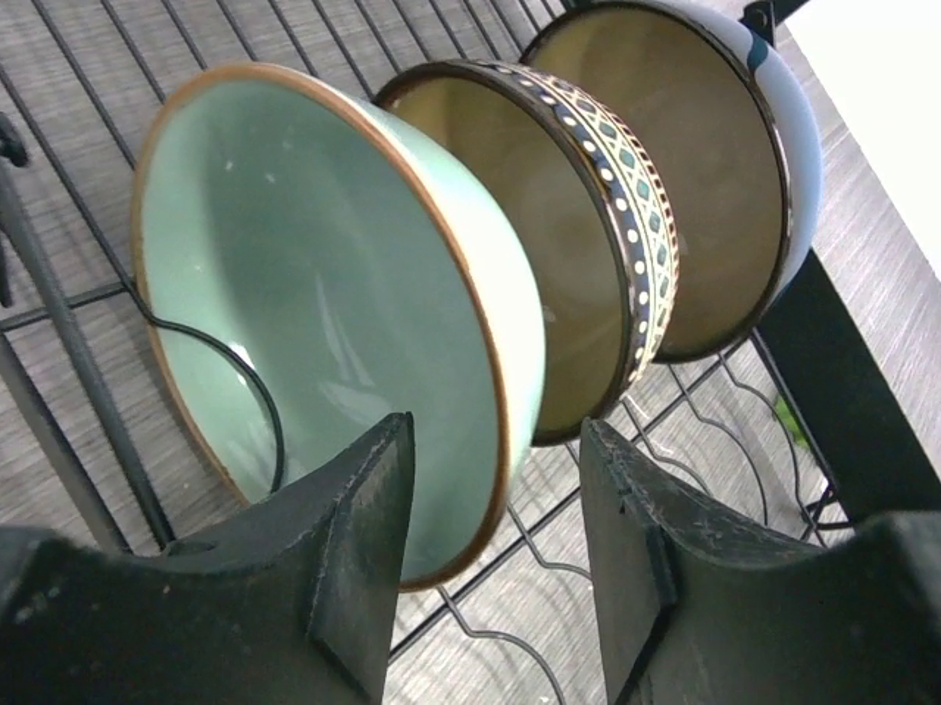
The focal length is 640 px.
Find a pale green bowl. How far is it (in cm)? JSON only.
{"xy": [325, 243], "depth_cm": 16.0}
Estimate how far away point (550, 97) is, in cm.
14.5
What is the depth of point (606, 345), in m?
0.155
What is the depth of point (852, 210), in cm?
47.9
